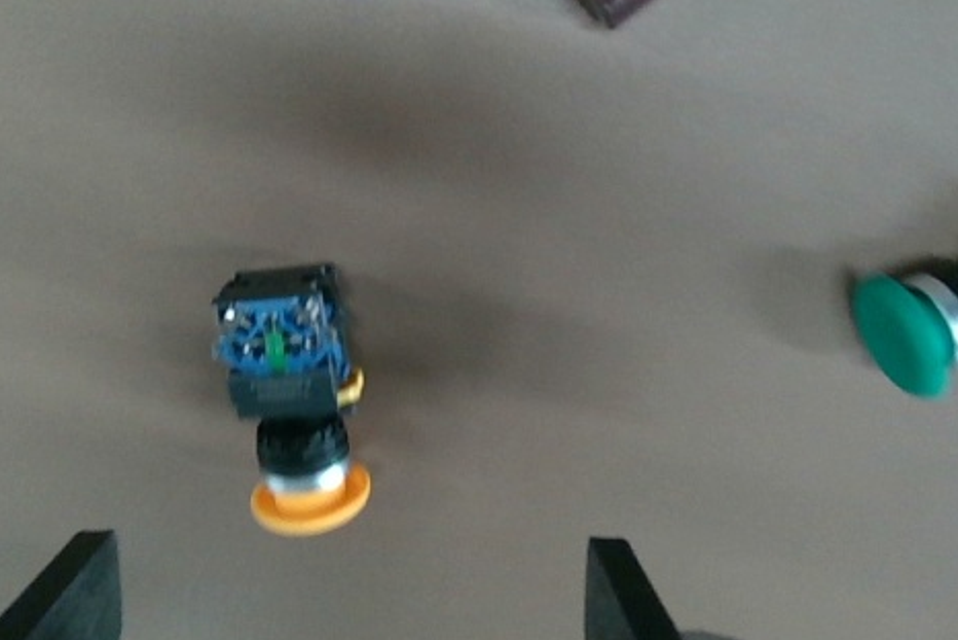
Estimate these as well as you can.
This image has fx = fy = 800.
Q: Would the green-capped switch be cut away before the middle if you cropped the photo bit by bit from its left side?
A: no
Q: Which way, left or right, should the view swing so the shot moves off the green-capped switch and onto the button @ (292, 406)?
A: left
